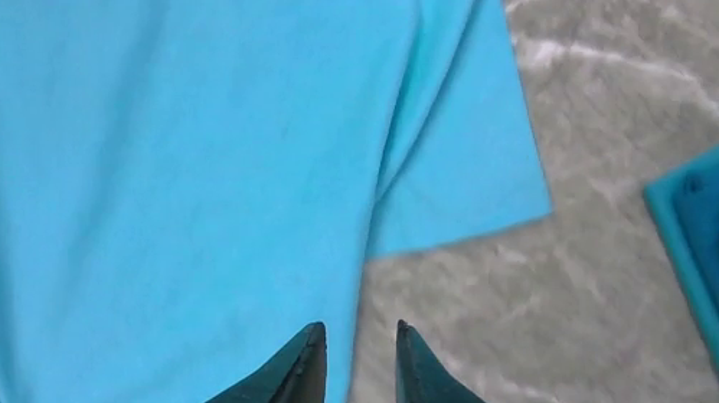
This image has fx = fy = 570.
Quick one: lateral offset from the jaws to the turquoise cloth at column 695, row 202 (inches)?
right by 6.2 in
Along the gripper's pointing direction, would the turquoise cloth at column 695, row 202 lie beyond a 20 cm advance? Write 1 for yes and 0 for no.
0
